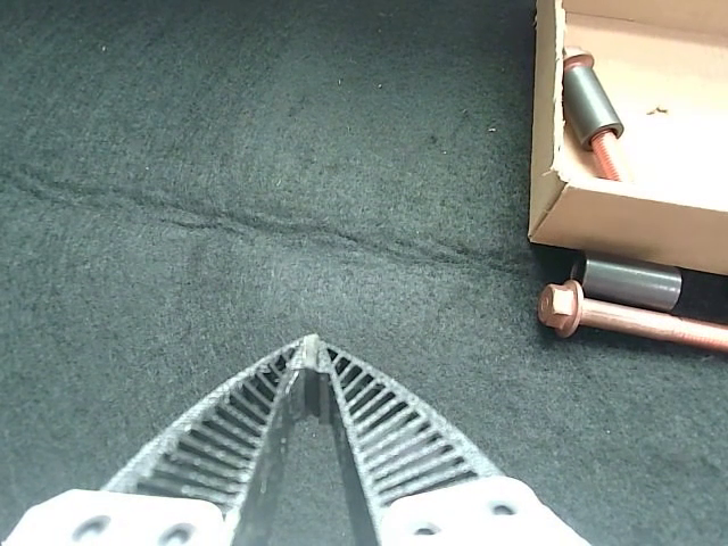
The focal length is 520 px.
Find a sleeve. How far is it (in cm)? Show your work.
Position in the image: (631, 283)
Edge pixels: (622, 303), (630, 261)
Apparent span = √((630 − 622)² + (303 − 261)²) = 43 px
Actual span ≈ 1.5 cm
Distance from the camera = focal length × actual span ÷ apparent span = 520 × 1.5 ÷ 43 = 18.1 cm
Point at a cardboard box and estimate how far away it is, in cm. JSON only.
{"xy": [637, 217], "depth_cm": 17.3}
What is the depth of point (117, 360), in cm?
16.9
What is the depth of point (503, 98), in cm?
22.8
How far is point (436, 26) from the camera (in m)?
0.243
